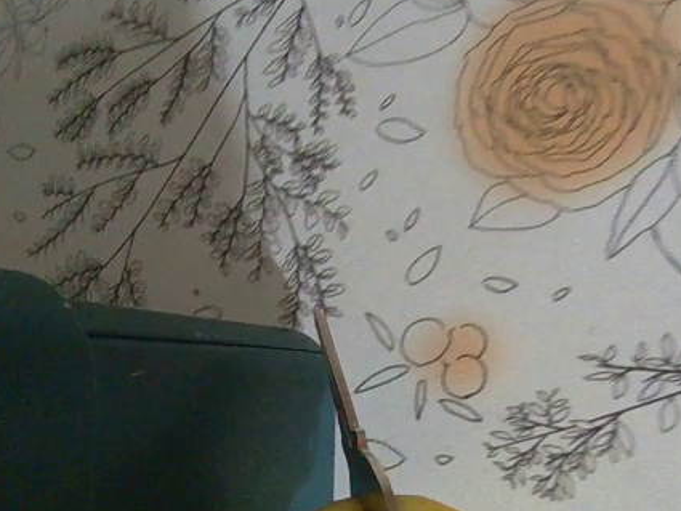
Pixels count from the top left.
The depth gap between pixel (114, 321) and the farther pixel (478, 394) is 3.9 centimeters.
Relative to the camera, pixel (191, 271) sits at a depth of 14.2 centimeters.
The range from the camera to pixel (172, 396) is 7.8 centimeters.
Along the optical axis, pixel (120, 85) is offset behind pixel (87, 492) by 9.9 centimeters.
